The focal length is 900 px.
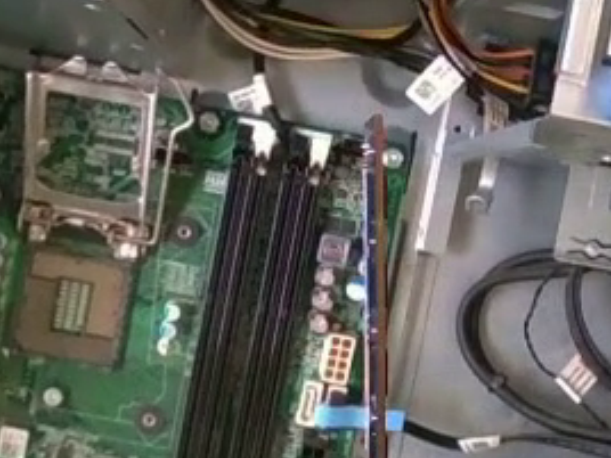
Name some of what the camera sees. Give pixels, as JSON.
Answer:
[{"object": "ram", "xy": [375, 329]}]

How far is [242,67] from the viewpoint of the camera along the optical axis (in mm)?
358

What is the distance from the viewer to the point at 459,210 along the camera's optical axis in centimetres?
36.5

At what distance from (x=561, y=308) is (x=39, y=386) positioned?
21.1cm

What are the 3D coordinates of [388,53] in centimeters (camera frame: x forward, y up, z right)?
(34.6, 6.7, 3.2)

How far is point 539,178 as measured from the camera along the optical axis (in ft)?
1.195

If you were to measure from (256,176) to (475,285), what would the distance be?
0.098 metres

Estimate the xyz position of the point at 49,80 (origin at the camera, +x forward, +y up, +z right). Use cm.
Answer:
(32.4, 5.3, -9.2)

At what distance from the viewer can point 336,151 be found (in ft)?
1.133

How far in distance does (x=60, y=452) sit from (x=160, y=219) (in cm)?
10.0

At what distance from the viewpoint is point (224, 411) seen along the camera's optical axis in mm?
348

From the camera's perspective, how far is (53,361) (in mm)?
352

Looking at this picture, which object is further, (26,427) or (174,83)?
(26,427)

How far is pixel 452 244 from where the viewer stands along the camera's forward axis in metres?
0.367

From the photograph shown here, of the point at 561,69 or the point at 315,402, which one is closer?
the point at 561,69

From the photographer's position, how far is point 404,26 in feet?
1.135

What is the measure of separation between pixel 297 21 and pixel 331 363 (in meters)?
0.132

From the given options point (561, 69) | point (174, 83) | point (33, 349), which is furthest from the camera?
point (33, 349)
